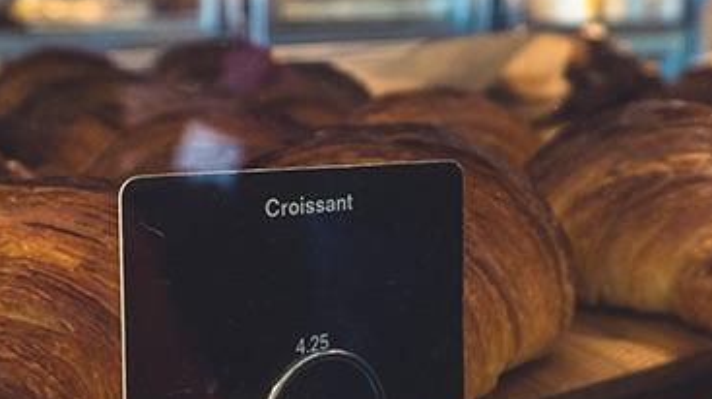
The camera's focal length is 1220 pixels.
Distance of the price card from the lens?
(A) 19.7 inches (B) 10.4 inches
(B)
